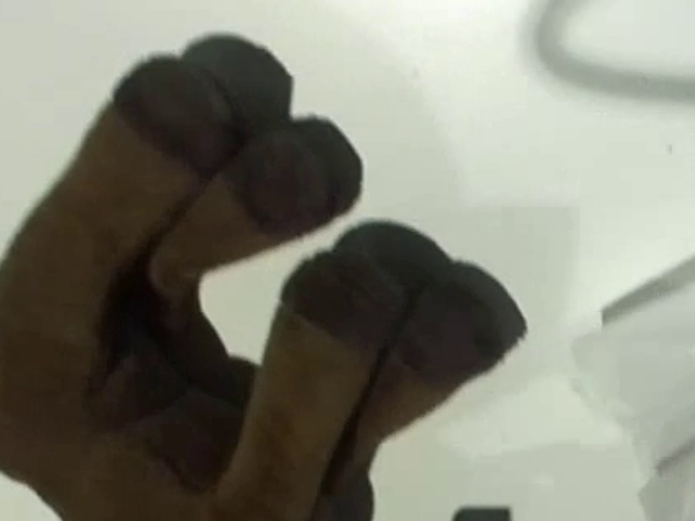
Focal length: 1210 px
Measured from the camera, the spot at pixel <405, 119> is 32 centimetres away.
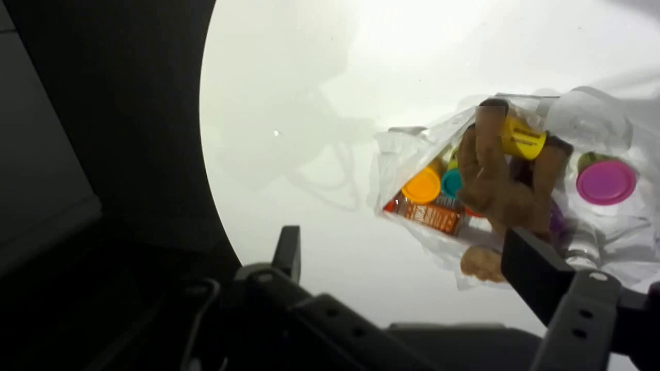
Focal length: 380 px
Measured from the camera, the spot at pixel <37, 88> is 203 centimetres away.
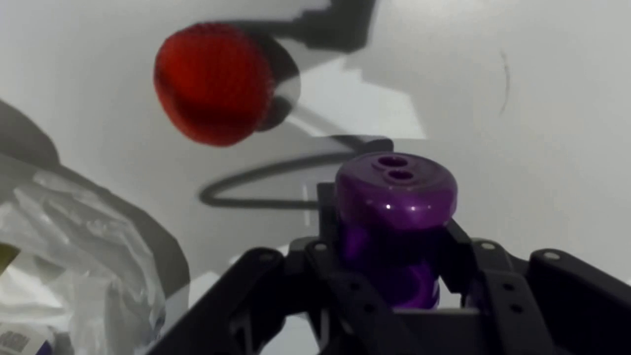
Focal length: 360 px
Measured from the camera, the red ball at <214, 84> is 12 centimetres away.
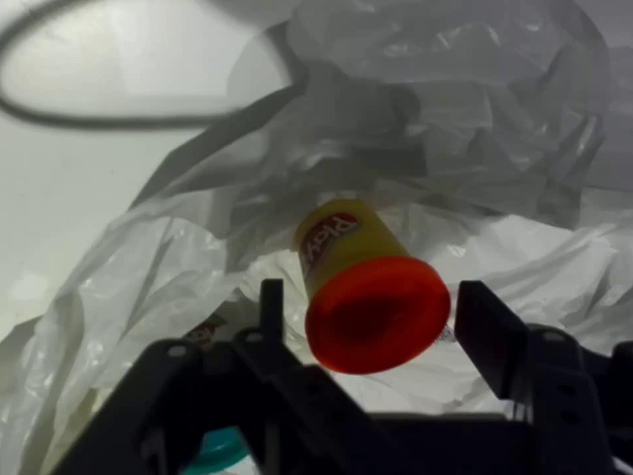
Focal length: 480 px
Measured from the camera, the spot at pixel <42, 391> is 16 centimetres away.
